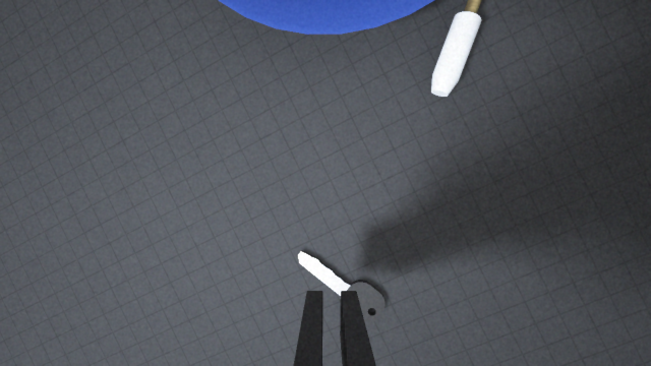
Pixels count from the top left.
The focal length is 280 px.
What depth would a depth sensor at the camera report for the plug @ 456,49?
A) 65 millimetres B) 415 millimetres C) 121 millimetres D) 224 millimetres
C
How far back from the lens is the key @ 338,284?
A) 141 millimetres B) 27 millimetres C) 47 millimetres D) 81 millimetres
A
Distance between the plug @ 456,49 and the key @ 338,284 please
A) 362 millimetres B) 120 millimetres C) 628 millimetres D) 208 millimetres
B
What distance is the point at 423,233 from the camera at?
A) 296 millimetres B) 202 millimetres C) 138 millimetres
C
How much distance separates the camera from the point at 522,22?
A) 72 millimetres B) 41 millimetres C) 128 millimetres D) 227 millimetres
C
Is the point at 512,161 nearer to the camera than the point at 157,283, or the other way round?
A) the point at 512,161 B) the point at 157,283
A
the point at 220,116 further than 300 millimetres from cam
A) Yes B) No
B
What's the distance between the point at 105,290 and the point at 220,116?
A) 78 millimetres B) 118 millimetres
B
